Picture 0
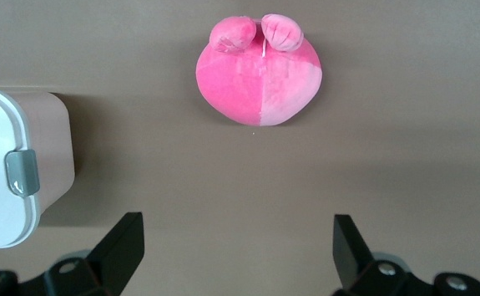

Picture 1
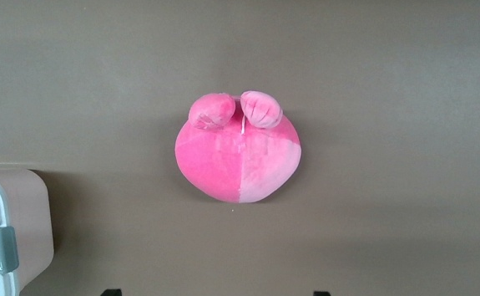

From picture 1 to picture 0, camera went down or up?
down

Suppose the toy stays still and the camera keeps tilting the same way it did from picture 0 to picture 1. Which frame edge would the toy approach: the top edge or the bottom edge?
the bottom edge

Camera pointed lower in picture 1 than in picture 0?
no

